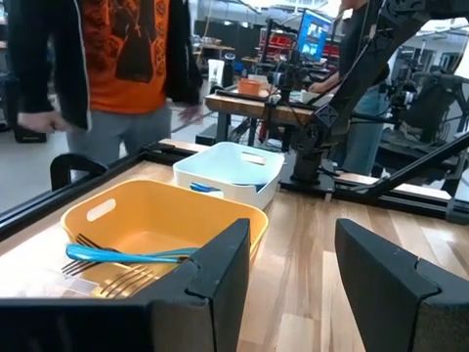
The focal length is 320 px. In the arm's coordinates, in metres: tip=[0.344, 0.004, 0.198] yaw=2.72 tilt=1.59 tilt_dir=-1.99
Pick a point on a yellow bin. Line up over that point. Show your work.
Yellow bin: at (147, 216)
Going straight down, the gripper lands: below the picture
Gap right in the picture ≈ -0.159 m
Gap up in the picture ≈ 0.308 m
Picture right, in the arm's axes = (cos(yaw), sin(yaw)) = (cos(2.72), sin(2.72)) = (-0.912, 0.409)
Picture up, in the arm's axes = (-sin(yaw), cos(yaw)) = (-0.409, -0.912)
Move = gap right · picture right + gap up · picture up = -0.159 · (-0.912, 0.409) + 0.308 · (-0.409, -0.912) = (0.019, -0.346) m
Target = tip + move = (0.344, 0.004) + (0.019, -0.346) = (0.363, -0.342) m
Distance to move = √(0.019² + (-0.346)²) = 0.347 m
Lined up to begin with (within 0.02 m)? 0.347 ≥ 0.02, so no
